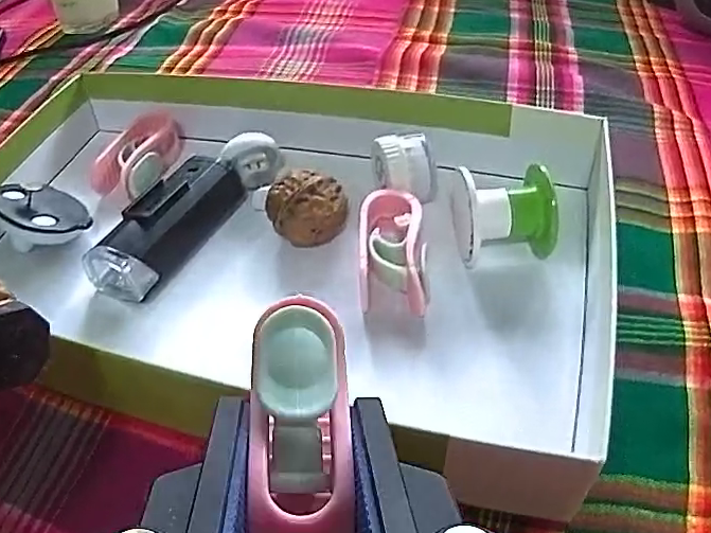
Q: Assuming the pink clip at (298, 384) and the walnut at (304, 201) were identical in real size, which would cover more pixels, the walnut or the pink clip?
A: the pink clip
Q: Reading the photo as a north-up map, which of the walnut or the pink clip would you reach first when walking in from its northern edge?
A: the walnut
